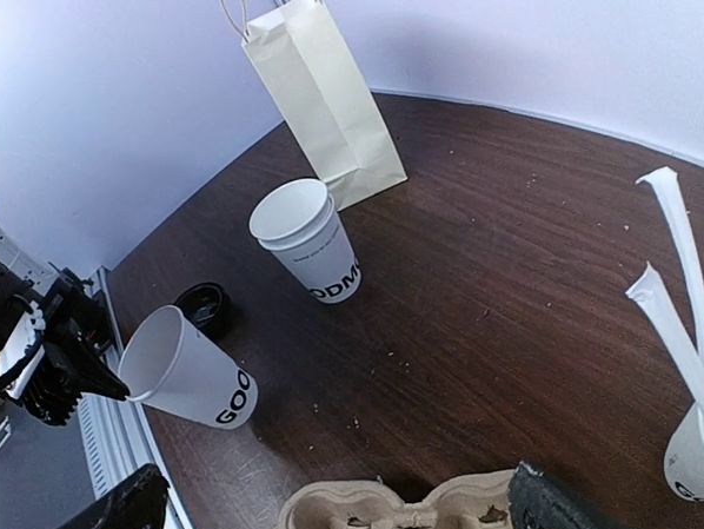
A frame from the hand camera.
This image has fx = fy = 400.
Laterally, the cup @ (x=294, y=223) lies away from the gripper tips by 3.9 cm to the left.
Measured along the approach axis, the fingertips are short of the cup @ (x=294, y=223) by 30.6 cm.
